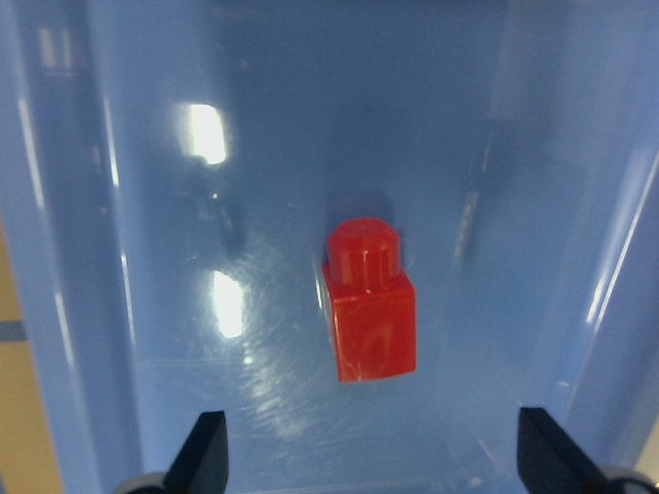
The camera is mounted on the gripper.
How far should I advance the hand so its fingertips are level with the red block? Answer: 1.1 centimetres
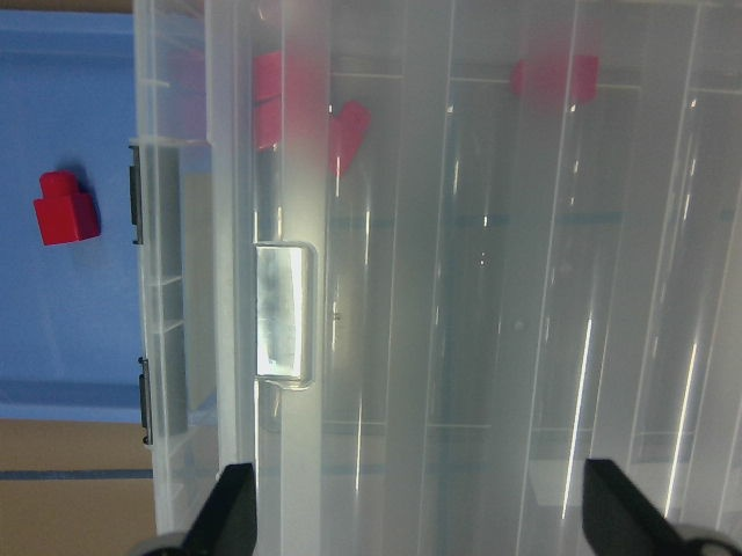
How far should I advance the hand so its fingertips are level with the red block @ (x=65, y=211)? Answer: 27.1 centimetres
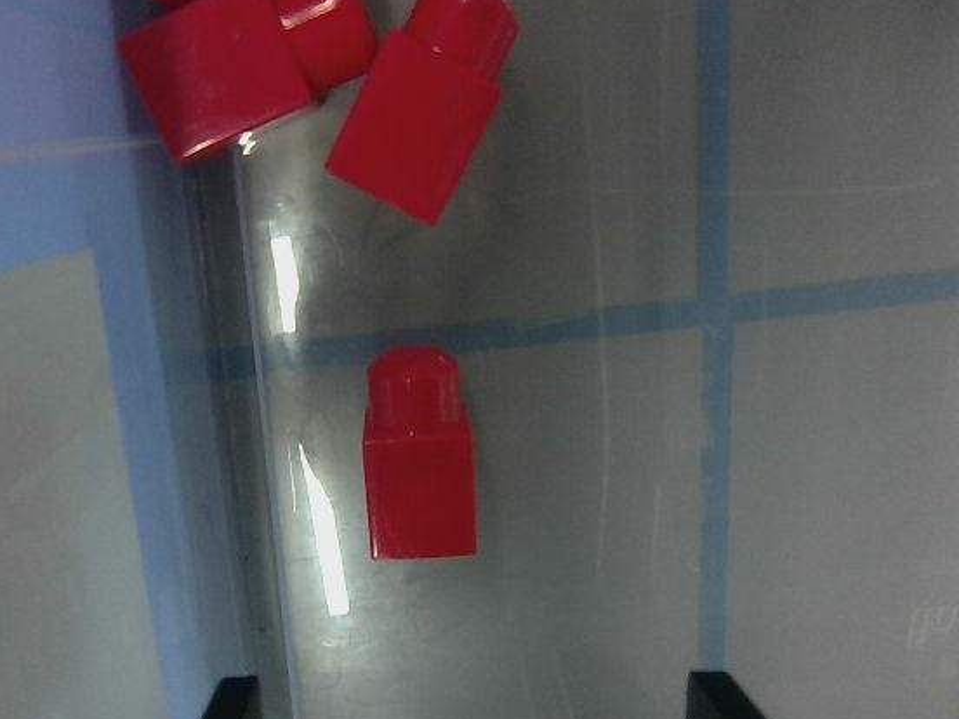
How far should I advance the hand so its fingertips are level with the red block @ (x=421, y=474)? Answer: 6.5 centimetres
